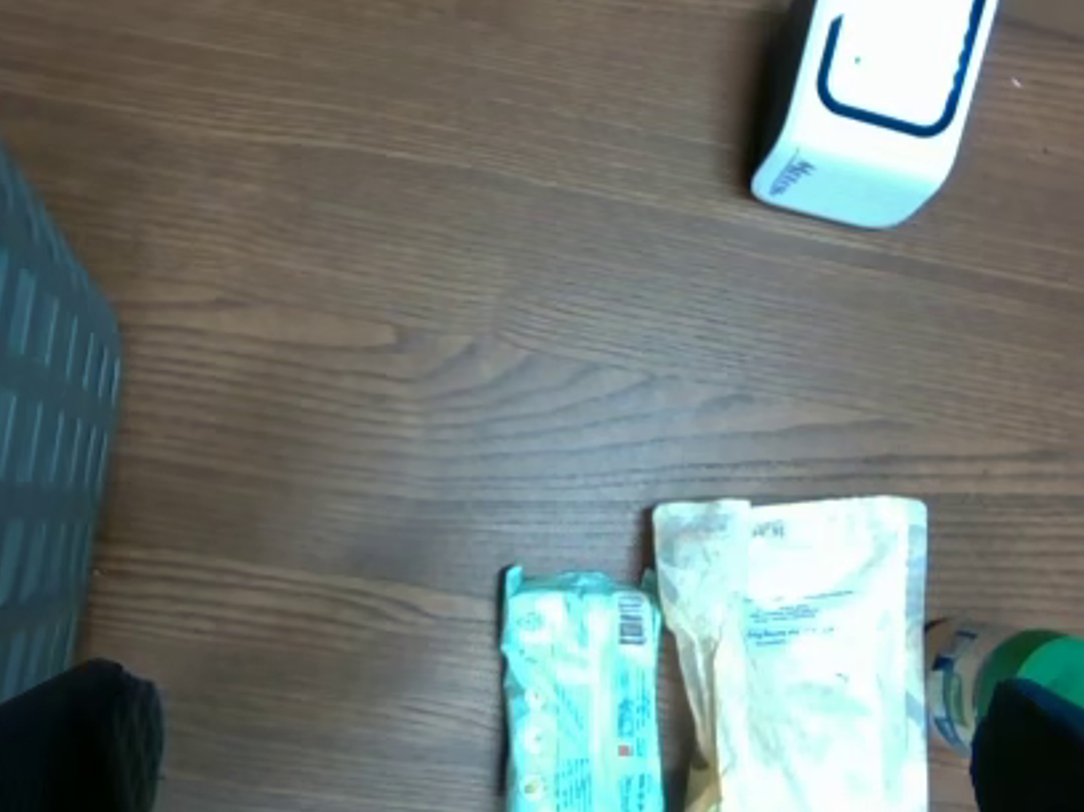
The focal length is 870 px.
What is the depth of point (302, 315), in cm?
42.4
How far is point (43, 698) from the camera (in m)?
0.081
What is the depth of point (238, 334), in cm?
41.7
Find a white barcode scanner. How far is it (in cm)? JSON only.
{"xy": [890, 17], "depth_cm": 41.4}
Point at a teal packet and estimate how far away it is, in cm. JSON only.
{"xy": [584, 621], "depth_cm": 40.3}
